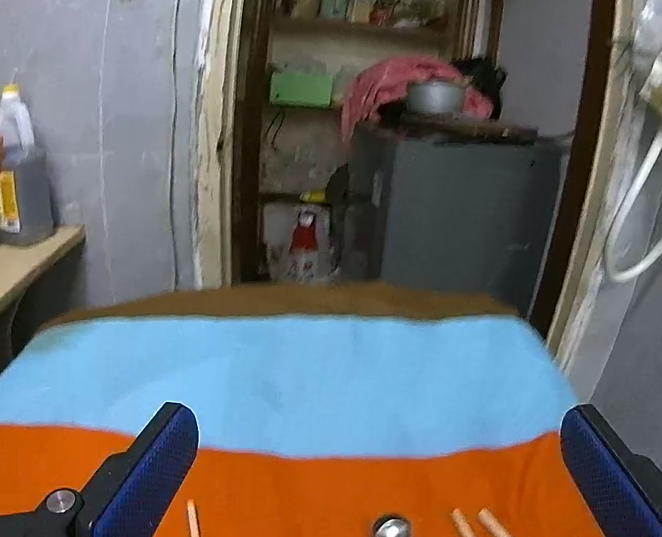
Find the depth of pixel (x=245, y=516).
Around 0.227 metres

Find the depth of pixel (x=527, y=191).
Around 1.089 metres

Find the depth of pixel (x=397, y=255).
Around 1.117 metres

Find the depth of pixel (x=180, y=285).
Around 0.728 metres

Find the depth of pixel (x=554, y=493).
Around 0.244 metres

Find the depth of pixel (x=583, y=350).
Around 0.826 metres

